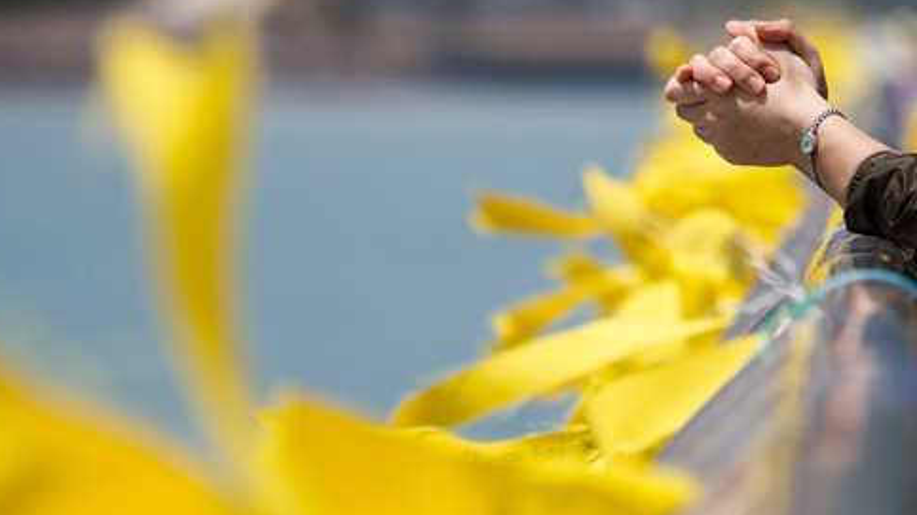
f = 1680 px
How wide does the hand have to open to take the yellow fabric strip at (194, 200)?
1) 4.0 cm
2) 8.1 cm
1) 4.0 cm
So how far is the wristwatch at (811, 143) from the yellow fabric strip at (194, 200)?
1) 59.5 cm
2) 16.0 cm
3) 30.9 cm
4) 8.3 cm
1) 59.5 cm
